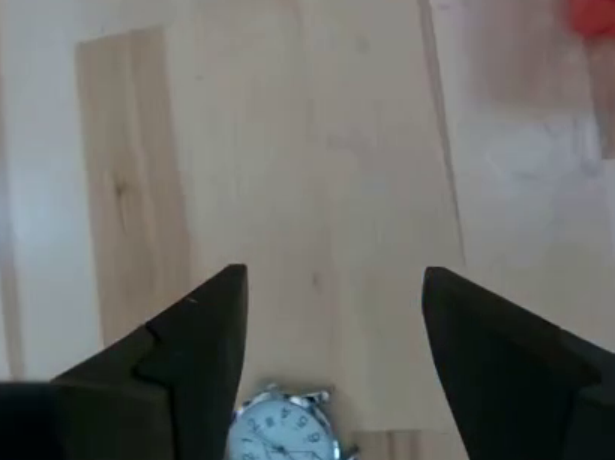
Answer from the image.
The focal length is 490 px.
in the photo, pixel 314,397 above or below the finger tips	below
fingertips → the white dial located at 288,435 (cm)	7.7
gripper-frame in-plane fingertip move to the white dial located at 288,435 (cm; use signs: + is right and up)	(-1.2, -7.1)
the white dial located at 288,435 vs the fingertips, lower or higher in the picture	lower
